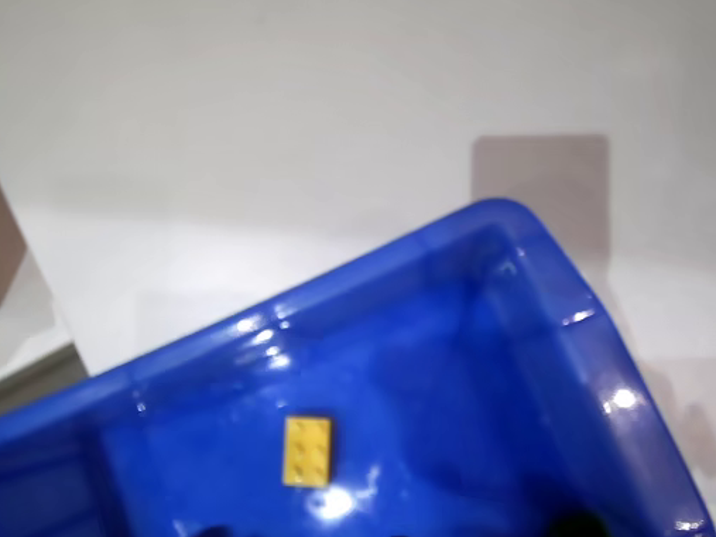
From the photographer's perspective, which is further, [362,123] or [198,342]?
[362,123]

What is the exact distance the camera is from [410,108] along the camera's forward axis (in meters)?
0.21

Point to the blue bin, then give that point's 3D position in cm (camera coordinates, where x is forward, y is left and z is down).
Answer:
[581, 321], at (12.3, -5.6, 1.3)

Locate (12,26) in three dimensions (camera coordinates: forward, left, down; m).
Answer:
(0.252, 0.172, -0.120)

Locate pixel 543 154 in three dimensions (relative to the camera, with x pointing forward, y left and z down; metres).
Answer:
(0.195, -0.073, -0.045)

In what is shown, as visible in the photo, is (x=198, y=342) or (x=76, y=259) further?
(x=76, y=259)

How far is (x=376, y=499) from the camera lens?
7.39 inches

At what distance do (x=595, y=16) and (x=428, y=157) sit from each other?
0.08 m

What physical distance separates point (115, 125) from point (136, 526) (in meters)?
0.18

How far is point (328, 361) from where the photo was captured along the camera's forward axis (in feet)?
0.65

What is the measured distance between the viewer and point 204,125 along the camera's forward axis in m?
0.23

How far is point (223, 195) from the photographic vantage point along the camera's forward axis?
0.22 meters

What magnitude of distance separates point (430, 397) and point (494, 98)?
4.83 inches

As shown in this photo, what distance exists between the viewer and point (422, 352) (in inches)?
7.53

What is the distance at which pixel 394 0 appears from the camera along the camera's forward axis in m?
0.21

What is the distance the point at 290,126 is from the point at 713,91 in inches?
6.54

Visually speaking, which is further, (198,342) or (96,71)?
(96,71)

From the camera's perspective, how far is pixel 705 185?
18.3 centimetres
